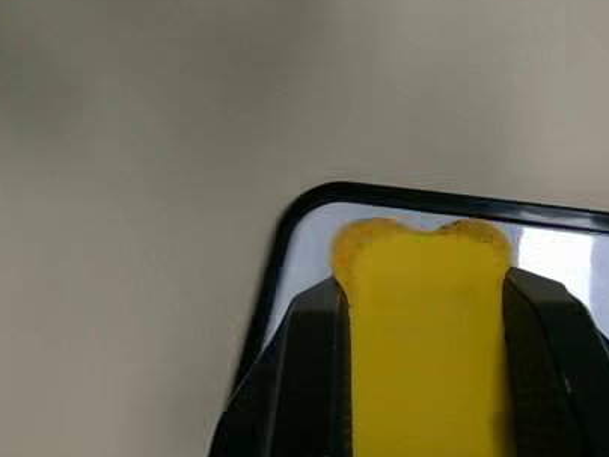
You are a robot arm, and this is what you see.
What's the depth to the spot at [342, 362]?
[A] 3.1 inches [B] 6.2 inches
A
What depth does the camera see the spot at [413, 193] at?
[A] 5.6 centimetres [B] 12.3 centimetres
B
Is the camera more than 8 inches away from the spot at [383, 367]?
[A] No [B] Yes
A
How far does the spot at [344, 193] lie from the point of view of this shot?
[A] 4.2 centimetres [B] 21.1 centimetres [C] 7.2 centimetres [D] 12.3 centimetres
D
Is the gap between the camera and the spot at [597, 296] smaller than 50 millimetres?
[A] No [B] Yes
A
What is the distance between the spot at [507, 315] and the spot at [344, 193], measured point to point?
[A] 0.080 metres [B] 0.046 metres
B
